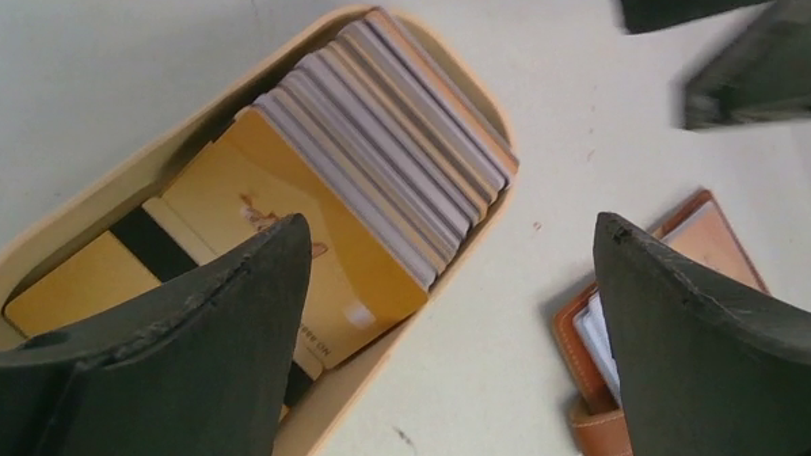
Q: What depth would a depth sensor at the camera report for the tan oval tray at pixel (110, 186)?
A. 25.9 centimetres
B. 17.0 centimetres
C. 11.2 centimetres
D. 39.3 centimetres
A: B.
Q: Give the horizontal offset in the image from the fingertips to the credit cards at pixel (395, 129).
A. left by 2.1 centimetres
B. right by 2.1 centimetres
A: A.
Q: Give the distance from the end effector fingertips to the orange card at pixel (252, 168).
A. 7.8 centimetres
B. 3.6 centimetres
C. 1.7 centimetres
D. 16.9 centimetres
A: A.
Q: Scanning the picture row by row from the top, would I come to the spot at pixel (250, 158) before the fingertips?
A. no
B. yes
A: B.
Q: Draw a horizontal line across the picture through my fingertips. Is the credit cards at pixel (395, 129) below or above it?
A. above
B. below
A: A.
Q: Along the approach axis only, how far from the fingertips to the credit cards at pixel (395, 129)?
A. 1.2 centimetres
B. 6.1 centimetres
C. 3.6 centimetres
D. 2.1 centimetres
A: B.
